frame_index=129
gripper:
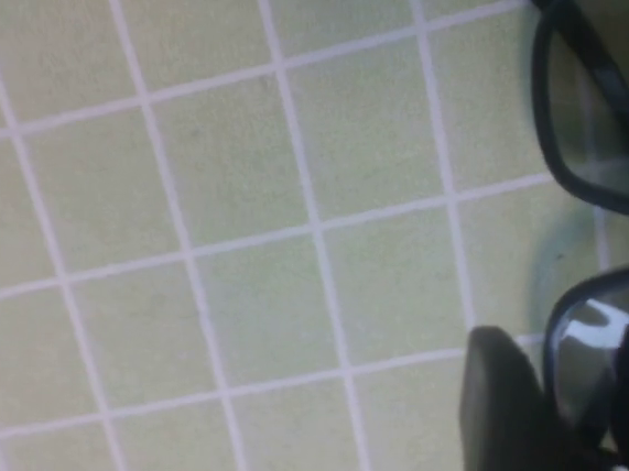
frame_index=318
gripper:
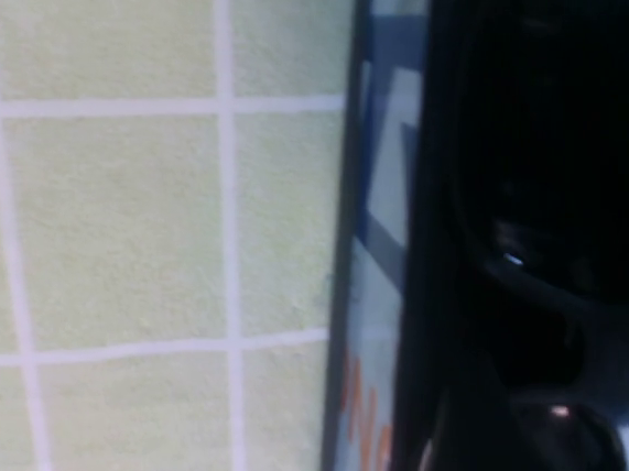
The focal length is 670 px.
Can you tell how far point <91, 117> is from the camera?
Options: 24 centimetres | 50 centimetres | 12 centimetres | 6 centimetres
12 centimetres
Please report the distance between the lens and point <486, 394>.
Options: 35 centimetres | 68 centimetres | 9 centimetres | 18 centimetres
9 centimetres
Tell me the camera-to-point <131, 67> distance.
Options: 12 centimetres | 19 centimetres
12 centimetres
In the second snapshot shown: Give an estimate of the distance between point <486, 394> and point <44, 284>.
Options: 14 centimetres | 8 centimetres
8 centimetres
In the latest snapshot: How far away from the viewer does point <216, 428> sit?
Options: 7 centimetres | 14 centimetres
14 centimetres
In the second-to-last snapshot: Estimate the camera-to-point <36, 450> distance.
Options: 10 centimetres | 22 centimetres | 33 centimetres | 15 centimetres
22 centimetres
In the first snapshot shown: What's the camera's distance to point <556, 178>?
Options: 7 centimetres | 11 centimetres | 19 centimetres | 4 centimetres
19 centimetres
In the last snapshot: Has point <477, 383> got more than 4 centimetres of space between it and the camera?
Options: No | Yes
Yes
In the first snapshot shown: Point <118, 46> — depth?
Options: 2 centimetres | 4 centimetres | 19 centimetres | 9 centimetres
19 centimetres
